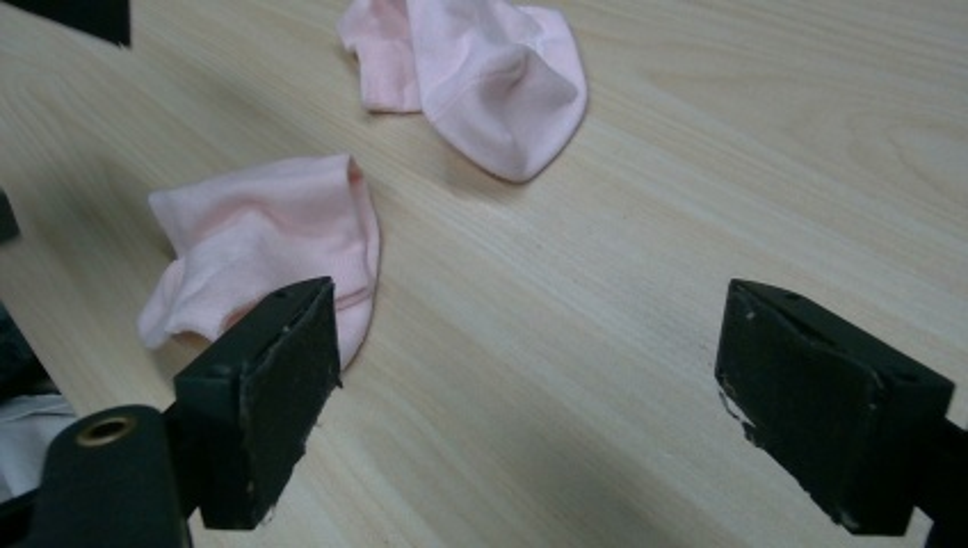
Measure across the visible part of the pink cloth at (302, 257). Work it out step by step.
Actual size ≈ 7.9 cm
Edge pixels: (175, 248), (377, 263)
Size in pixels = √((377 - 175)² + (263 - 248)²) = 203 px
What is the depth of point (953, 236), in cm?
15.6
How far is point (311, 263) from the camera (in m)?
0.180
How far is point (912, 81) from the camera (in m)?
0.186
